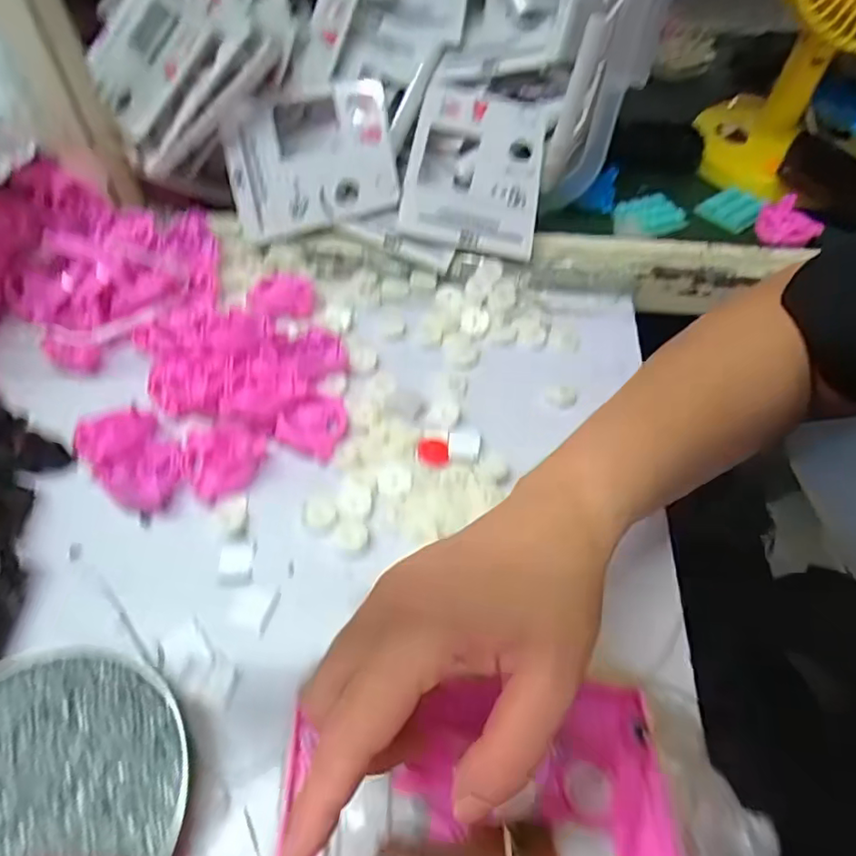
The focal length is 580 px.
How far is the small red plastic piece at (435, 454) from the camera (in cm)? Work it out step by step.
Edge pixels: (416, 452), (448, 452)
Actual size ≈ 2.2 cm
Apparent size = 448 - 416 = 32 px
Distance = focal length * actual size / apparent size = 580 * 2.2 / 32 = 39.9 cm
